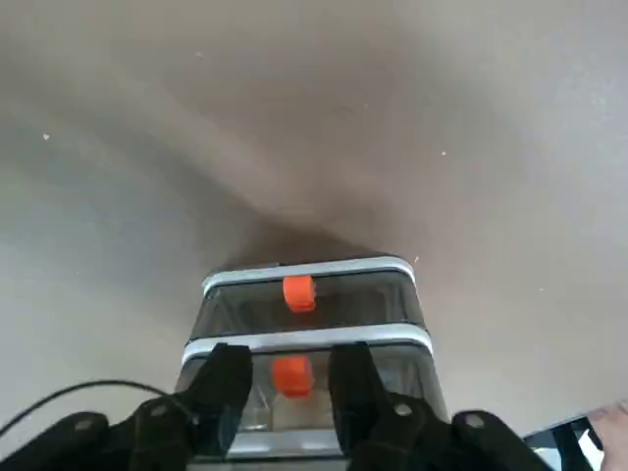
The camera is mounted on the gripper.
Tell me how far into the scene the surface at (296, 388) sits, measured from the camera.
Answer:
0.163 m
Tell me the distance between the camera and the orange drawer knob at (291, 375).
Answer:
0.161 m
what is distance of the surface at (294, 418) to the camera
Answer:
0.158 m
